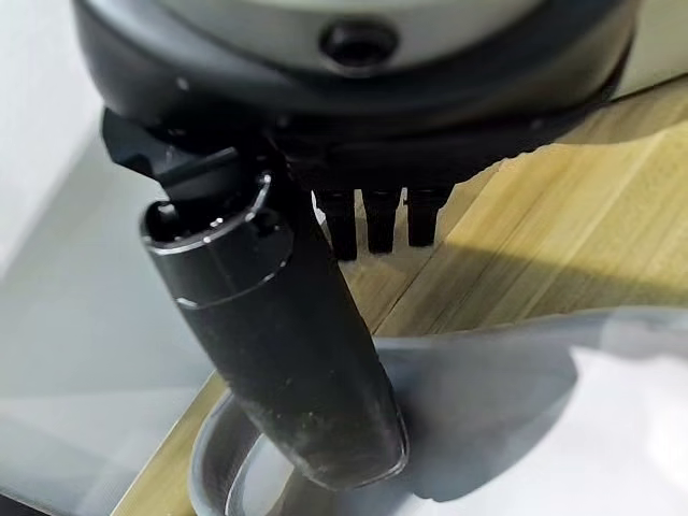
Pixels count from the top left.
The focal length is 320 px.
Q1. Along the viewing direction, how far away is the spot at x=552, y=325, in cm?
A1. From where the picture was taken, the spot at x=552, y=325 is about 12.0 centimeters away.

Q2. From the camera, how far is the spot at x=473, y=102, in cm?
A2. Looking through the camera, the spot at x=473, y=102 is about 4.8 centimeters away.

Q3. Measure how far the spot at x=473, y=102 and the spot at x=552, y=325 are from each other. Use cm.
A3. The distance separating the spot at x=473, y=102 and the spot at x=552, y=325 is roughly 10.4 centimeters.

